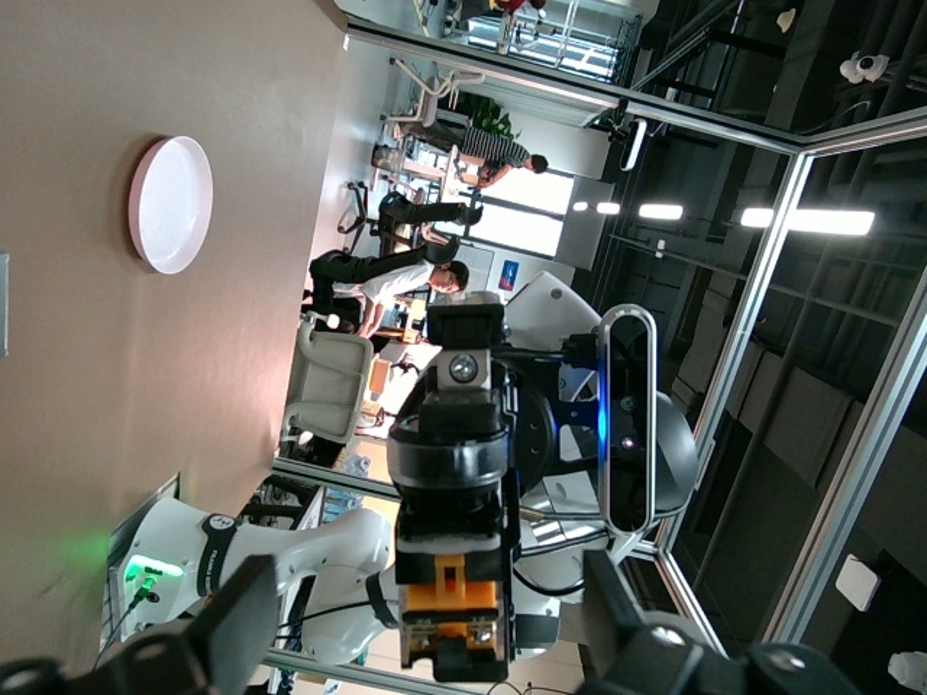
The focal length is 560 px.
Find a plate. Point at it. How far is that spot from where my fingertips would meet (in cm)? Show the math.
Where the fingertips would meet: pixel (432, 566), depth ≈ 16.4 cm
Plate: pixel (171, 184), depth ≈ 74.2 cm
Forward = object depth - fingertip depth = 74.2 - 16.4 = 57.8 cm
Right of the fingertips ≈ -38.4 cm
Down from the fingertips ≈ -28.8 cm
Total distance = √(forward² + right² + down²) = √(57.8² + (-38.4)² + (-28.8)²) = 75.1 cm
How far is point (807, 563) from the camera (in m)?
1.172
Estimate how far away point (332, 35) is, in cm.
130.7
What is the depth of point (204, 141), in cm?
83.6
